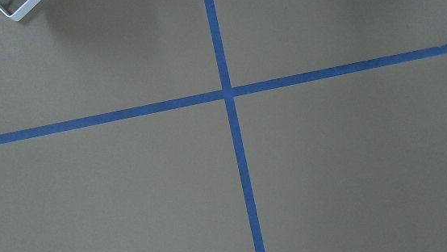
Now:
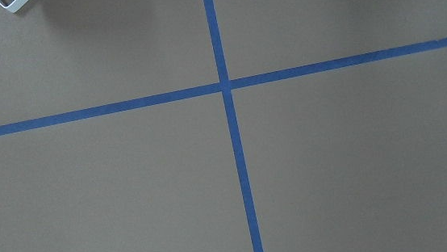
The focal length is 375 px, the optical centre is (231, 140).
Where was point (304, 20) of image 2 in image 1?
[306, 27]
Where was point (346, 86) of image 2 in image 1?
[349, 92]
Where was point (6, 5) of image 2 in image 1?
[9, 14]
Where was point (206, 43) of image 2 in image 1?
[209, 50]
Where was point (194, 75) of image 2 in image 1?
[196, 82]
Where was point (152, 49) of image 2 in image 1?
[155, 57]
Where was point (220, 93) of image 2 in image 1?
[223, 100]
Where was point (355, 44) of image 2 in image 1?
[357, 51]
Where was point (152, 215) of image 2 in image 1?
[155, 222]
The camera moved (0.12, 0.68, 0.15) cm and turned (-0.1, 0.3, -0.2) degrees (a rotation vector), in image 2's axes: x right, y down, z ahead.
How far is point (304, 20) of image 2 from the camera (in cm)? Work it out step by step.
Match in image 1: (306, 27)
Lens distortion: small
Corrected for the turn = (306, 27) rotated by (0.1, -0.3, 0.2) degrees = (304, 27)
Parallax in y = 27 - 20 = 7 px, too small to triangulate
Estimated depth: about 39.8 cm
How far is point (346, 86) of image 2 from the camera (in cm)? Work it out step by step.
Match in image 1: (349, 92)
Lens distortion: small
Corrected for the turn = (349, 92) rotated by (0.1, -0.3, 0.2) degrees = (347, 92)
Parallax in y = 92 - 86 = 6 px, too small to triangulate
Estimated depth: about 39.9 cm
